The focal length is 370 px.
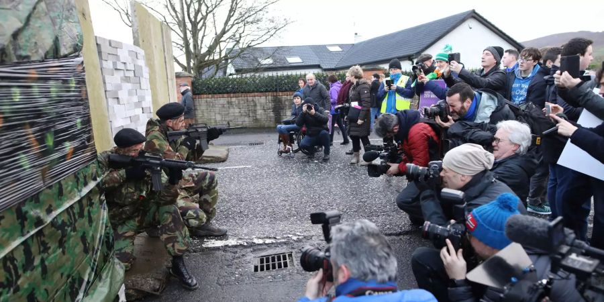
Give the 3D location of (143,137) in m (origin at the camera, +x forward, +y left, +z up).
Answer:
(3.36, 1.44, 0.12)

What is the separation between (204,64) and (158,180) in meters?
15.6

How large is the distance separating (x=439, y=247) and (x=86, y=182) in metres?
2.25

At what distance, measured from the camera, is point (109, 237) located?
2736mm

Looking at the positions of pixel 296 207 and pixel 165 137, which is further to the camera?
pixel 296 207

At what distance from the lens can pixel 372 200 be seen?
17.0 feet

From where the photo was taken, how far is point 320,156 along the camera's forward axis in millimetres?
8180

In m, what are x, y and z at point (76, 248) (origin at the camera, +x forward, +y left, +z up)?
(2.21, 1.35, -0.58)

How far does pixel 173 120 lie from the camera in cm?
404

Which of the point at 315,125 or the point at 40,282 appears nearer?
the point at 40,282

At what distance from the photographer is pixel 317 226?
446 cm

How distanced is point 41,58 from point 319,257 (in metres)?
1.77

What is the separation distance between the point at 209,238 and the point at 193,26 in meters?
15.3

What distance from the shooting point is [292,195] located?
18.4 feet

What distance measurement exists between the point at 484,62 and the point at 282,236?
3663 millimetres

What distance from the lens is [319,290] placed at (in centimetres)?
182

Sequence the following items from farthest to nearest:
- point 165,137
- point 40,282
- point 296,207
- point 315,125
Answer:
1. point 315,125
2. point 296,207
3. point 165,137
4. point 40,282

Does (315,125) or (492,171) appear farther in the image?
(315,125)

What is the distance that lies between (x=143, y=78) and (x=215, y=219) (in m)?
2.77

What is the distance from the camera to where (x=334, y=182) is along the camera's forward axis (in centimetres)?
615

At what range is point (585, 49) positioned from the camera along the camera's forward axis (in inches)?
153

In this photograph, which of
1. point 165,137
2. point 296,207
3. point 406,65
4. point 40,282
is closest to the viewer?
point 40,282

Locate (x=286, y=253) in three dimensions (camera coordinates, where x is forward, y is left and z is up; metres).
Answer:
(3.81, 0.16, -1.05)
